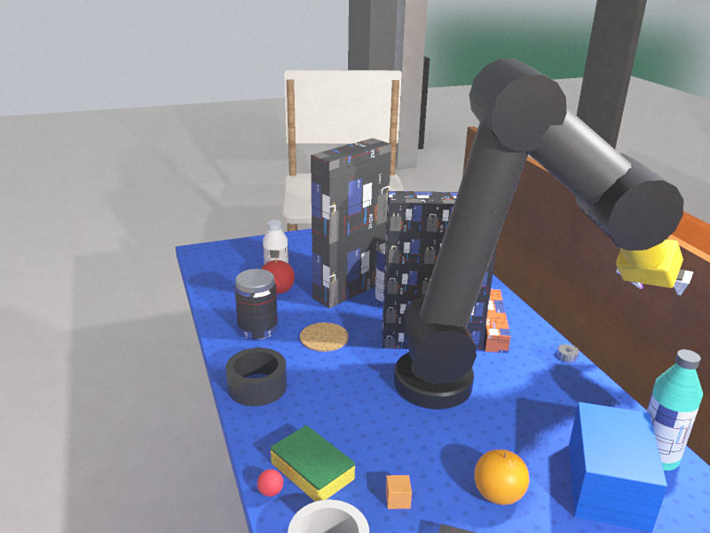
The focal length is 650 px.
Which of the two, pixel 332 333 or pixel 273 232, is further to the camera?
pixel 273 232

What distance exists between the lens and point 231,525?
5.302ft

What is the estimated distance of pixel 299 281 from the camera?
1.483m

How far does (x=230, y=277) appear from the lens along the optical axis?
1.492 metres

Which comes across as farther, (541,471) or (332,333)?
(332,333)

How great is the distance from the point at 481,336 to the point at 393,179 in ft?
4.339

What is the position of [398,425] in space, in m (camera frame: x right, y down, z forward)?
(0.070, 0.259, 1.066)

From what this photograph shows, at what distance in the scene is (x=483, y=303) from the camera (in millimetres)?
1206

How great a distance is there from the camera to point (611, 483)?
0.865 metres

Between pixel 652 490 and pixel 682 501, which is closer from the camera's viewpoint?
pixel 652 490

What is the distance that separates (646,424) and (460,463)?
277 millimetres

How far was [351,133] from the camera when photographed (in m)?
2.442

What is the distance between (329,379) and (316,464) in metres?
0.241

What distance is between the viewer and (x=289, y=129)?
2.407m

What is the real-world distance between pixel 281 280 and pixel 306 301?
0.233 ft

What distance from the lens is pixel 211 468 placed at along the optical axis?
1.781 meters

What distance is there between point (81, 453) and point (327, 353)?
98.7 centimetres

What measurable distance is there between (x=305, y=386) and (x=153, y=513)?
768mm

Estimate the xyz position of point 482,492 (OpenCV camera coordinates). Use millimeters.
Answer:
(178, 315, 910)

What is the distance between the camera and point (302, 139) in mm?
2441

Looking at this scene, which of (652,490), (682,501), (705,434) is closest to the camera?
(652,490)

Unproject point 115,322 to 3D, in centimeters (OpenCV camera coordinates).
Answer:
(-88.2, 20.8, 240.8)

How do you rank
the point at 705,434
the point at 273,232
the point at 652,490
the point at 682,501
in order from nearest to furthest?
the point at 652,490
the point at 682,501
the point at 705,434
the point at 273,232
